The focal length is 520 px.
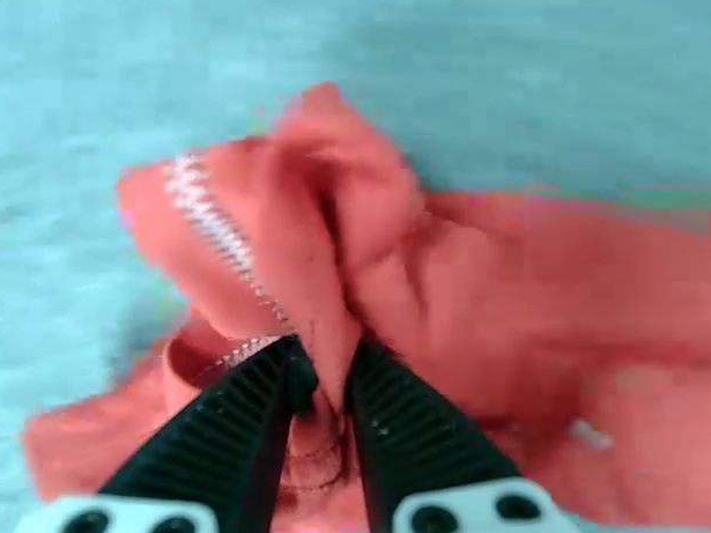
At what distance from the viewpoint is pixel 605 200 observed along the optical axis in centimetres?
16.1

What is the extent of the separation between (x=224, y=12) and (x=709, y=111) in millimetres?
138

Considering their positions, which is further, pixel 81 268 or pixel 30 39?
pixel 81 268

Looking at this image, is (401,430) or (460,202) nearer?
(401,430)

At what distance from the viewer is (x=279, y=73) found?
14.5 cm

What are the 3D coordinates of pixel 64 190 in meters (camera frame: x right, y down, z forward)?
(-0.088, -0.023, 0.158)

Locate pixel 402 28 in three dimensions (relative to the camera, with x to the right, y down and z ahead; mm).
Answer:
(13, -64, 140)

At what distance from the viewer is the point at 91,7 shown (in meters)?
0.14

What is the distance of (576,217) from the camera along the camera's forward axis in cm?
15.2

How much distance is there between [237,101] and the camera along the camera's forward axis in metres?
0.15

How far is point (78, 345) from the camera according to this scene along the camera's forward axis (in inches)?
7.17

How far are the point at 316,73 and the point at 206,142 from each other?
38 mm

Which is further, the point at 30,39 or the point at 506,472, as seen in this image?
the point at 30,39

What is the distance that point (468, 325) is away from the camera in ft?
0.50

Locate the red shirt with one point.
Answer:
(473, 288)

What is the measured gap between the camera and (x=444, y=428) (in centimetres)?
9.5
